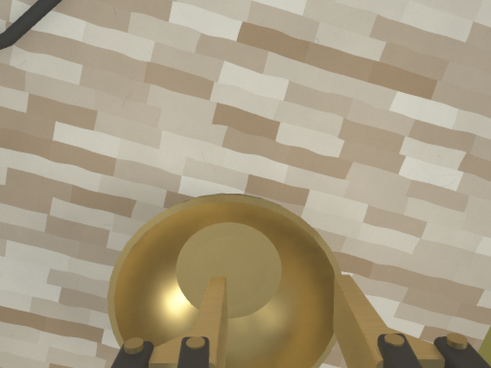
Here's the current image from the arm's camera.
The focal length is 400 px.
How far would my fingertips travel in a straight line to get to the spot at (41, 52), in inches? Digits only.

6.3

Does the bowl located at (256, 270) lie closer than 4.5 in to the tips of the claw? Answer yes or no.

Yes

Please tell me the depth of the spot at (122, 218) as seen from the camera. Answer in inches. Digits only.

8.4

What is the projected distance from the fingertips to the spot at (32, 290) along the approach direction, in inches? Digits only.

2.9

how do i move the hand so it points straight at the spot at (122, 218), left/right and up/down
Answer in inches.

3.1 left, 0.4 up

